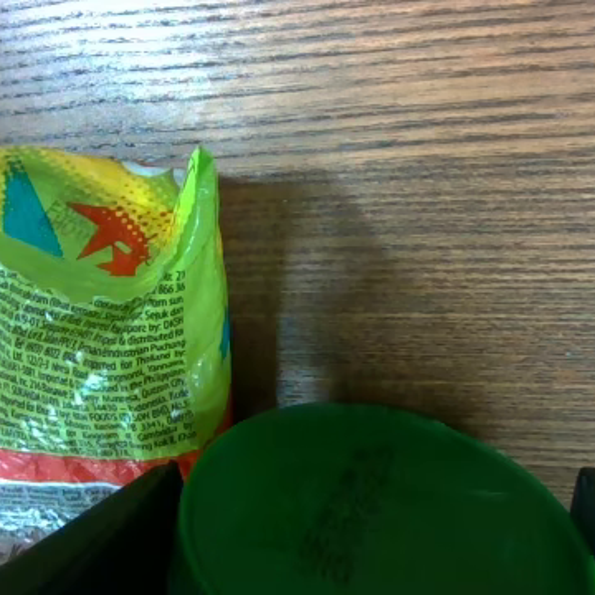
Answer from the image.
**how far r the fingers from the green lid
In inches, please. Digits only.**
0.7

